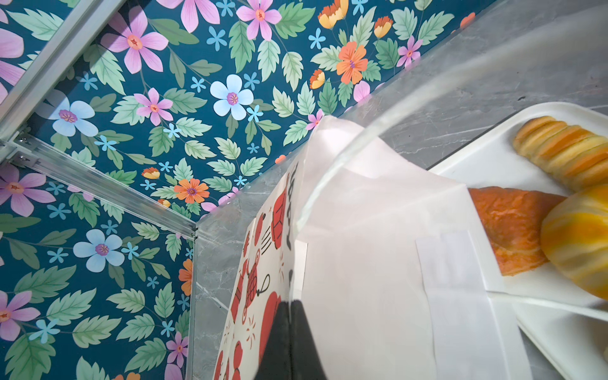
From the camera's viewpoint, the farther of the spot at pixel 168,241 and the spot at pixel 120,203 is the spot at pixel 168,241.
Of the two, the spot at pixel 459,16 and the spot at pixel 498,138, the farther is the spot at pixel 459,16.
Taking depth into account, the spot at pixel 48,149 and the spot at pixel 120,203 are 6.1 inches apart.
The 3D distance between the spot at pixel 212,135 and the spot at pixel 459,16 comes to 23.2 inches.
